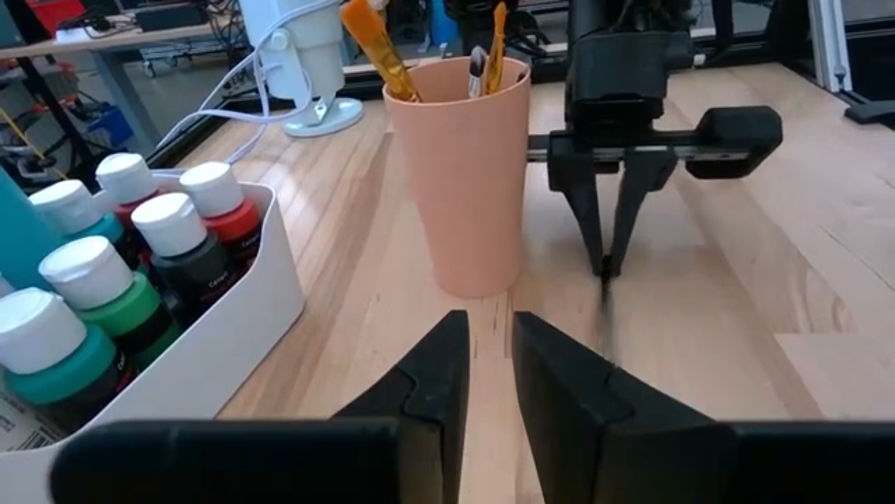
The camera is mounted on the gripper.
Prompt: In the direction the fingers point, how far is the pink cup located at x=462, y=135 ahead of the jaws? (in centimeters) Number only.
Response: 12.7

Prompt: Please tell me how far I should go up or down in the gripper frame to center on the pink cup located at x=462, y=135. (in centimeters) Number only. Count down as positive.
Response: -3.6

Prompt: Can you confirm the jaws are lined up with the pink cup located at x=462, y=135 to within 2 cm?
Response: No

